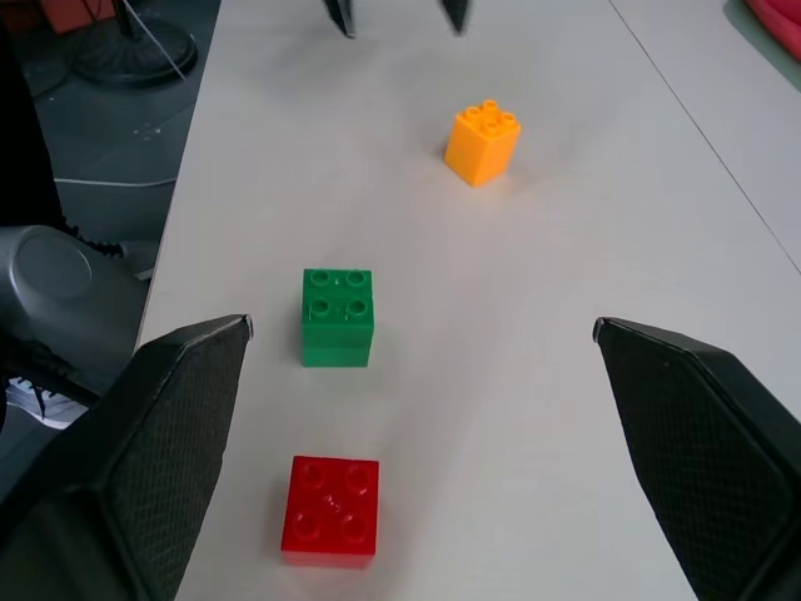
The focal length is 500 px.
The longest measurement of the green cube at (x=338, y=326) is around 45 mm.
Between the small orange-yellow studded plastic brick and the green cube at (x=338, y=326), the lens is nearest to the green cube.
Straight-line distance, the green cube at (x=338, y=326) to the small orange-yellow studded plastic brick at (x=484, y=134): 157 mm.
